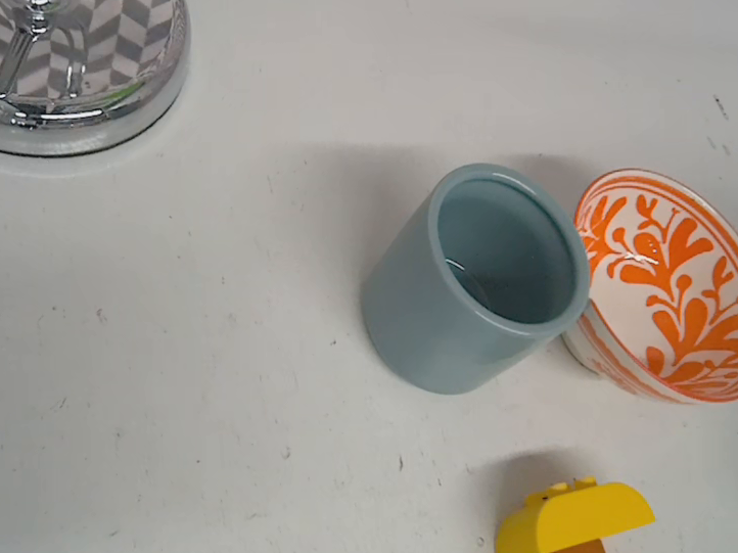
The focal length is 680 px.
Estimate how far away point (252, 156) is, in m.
0.35
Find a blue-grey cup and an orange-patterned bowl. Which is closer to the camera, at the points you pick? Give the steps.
Blue-grey cup: pixel (496, 264), depth ~ 32.4 cm
Orange-patterned bowl: pixel (674, 331), depth ~ 36.6 cm
Compare the depths: 32.4 < 36.6
Answer: blue-grey cup
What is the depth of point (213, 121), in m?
0.35
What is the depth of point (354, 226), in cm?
35.1
